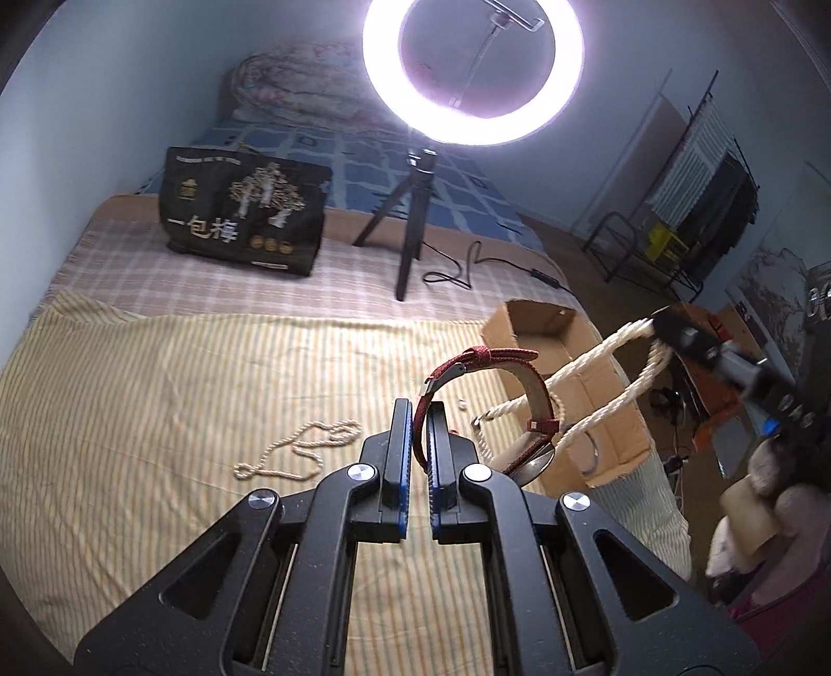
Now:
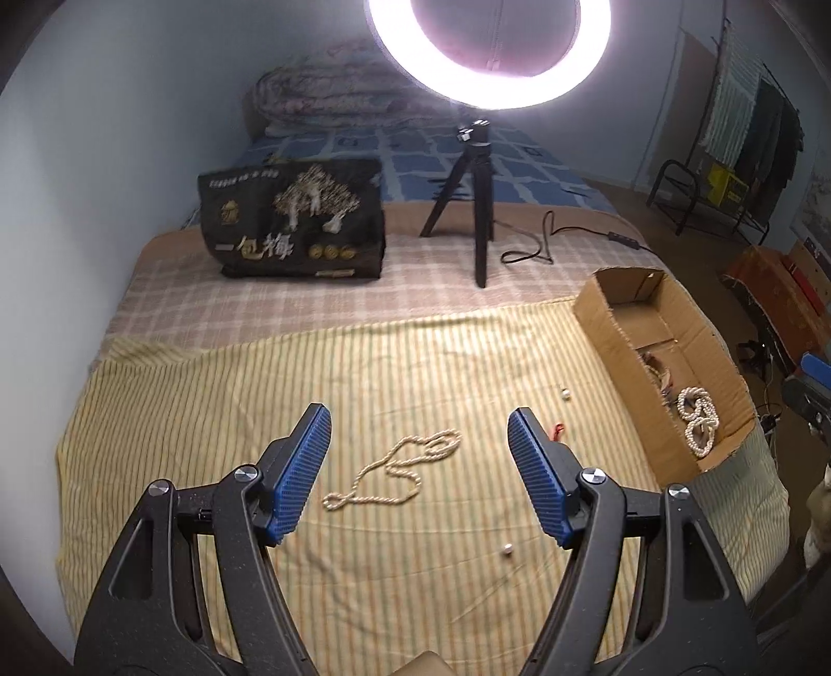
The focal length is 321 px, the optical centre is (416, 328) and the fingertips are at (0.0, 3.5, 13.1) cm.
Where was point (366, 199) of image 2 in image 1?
[311, 203]
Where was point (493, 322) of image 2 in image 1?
[404, 332]
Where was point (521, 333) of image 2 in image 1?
[428, 345]
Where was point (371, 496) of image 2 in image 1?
[276, 470]
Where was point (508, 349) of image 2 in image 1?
[414, 358]
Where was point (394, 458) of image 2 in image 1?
[300, 439]
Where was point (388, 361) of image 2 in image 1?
[305, 352]
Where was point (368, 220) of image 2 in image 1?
[309, 221]
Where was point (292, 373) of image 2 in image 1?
[219, 350]
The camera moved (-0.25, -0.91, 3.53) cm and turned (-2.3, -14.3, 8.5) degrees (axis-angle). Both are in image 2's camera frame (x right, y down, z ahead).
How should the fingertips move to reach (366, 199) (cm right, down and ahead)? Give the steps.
Match in image 1: (311, 203)
Lens distortion: too large to triangulate
Estimated depth ≈ 32.8 cm
Right of the camera ≈ -5.4 cm
Down from the camera ≈ -14.0 cm
From the fingertips = (right, down, depth) − fingertips = (-5.4, -14.0, 32.8) − (0.0, 3.5, 13.1) = (-5.4, -17.5, 19.7) cm
If I closed now, would that point be between the fingertips? no
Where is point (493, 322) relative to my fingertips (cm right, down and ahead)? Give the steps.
Match in image 1: (404, 332)
Lens distortion: small
With the camera's turn undone = (404, 332) rotated by (2.3, 14.3, -8.5) degrees = (485, 315)
Shift in x = 485 − 493 = -8 px, too small to triangulate
Estimated depth ≈ 35.0 cm
Right of the camera ≈ 8.6 cm
Down from the camera ≈ -0.6 cm
From the fingertips = (right, down, depth) − fingertips = (8.6, -0.6, 35.0) − (0.0, 3.5, 13.1) = (8.6, -4.1, 21.9) cm
If I closed now, would that point be between the fingertips? no
